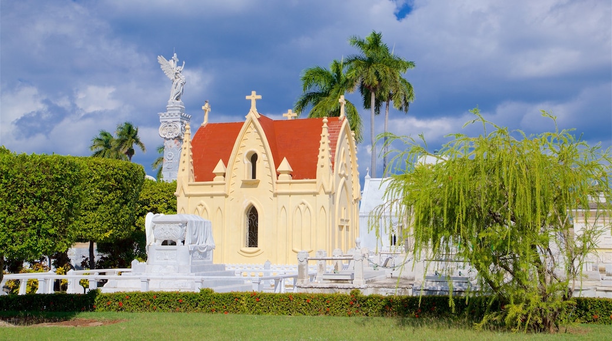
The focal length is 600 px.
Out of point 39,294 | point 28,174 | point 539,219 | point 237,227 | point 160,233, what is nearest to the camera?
point 539,219

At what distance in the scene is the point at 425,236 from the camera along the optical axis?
1288 cm

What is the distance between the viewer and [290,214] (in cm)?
2953

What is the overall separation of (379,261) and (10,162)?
22.3m

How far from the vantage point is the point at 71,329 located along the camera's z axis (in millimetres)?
14156

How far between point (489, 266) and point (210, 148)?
21.8m

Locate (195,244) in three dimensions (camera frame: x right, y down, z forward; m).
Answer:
(-4.13, 2.77, 22.58)

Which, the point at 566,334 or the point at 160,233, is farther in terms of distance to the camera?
the point at 160,233

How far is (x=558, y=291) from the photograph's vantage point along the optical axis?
1295cm

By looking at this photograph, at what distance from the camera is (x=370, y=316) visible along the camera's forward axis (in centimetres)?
1650

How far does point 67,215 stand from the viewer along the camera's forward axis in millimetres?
16547

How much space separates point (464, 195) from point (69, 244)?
1094 centimetres

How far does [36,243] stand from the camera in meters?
15.5

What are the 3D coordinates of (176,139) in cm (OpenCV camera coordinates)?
(-965, -231, 4503)

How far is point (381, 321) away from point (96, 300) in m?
8.89

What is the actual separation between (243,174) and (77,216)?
45.1ft

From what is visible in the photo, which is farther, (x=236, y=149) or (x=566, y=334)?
(x=236, y=149)

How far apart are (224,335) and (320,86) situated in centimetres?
3108

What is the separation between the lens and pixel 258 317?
52.6 ft

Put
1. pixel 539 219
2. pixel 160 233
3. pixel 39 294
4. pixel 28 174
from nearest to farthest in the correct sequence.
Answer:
pixel 539 219 < pixel 28 174 < pixel 39 294 < pixel 160 233

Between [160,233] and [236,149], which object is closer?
[160,233]

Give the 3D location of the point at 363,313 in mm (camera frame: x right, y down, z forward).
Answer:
(1579, 3943, 16594)

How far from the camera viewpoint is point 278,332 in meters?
13.2
